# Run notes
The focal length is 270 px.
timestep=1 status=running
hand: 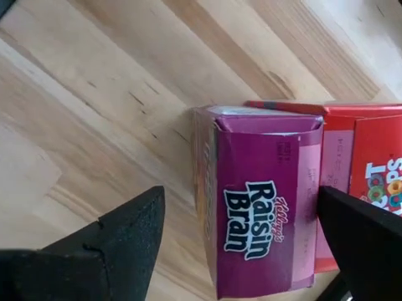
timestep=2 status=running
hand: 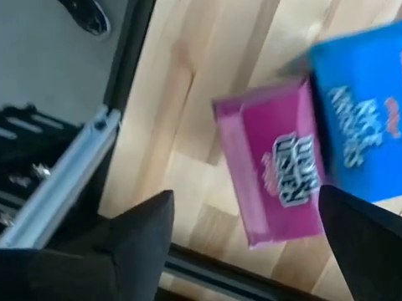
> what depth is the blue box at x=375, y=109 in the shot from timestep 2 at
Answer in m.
Looks like 0.099 metres.
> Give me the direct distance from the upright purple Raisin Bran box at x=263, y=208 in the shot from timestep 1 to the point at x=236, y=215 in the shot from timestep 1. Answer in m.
0.010 metres
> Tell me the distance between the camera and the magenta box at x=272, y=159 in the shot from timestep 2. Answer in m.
0.112 metres, roughly.
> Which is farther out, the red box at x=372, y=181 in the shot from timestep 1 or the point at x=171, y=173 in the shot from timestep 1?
The point at x=171, y=173 in the shot from timestep 1, I'd say.
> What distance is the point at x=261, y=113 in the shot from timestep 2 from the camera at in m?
I'd say 0.109 metres.
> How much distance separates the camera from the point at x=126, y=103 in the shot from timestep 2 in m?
The point at x=126, y=103 in the shot from timestep 2 sits about 0.249 metres away.
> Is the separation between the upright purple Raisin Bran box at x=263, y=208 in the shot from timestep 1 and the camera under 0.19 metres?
yes
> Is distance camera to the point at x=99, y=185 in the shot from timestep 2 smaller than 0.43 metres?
yes
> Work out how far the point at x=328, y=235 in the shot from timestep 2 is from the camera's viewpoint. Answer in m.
Roughly 0.094 metres.
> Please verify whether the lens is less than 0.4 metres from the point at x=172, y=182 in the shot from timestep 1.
yes
